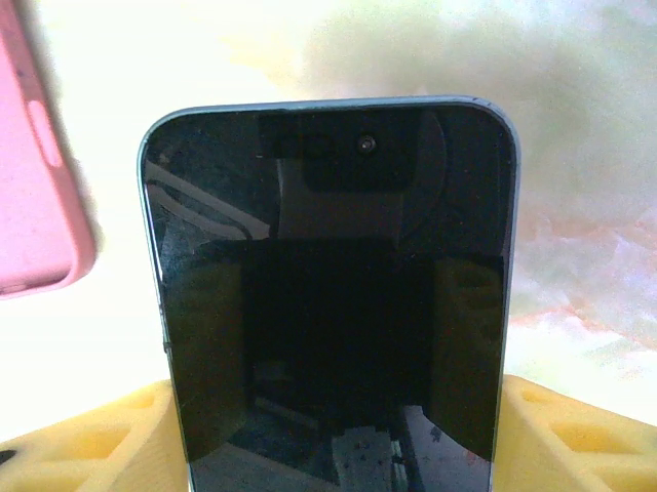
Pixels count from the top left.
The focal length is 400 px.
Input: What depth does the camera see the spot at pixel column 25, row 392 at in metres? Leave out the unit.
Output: 0.160
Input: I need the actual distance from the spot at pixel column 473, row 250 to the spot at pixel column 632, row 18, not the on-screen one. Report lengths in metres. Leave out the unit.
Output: 0.113
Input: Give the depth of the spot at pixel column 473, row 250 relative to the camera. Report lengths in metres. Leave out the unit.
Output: 0.076
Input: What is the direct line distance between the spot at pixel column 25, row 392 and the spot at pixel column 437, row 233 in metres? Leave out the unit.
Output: 0.178
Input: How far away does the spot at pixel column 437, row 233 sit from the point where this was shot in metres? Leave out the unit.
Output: 0.075
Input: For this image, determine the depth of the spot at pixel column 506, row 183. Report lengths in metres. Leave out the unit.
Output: 0.072
